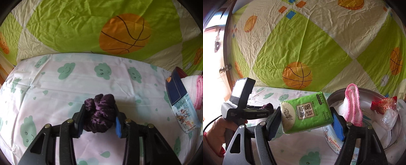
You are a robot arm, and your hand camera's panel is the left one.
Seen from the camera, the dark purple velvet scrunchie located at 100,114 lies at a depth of 9 centimetres.
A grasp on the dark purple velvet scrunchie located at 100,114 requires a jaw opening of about 4 centimetres.
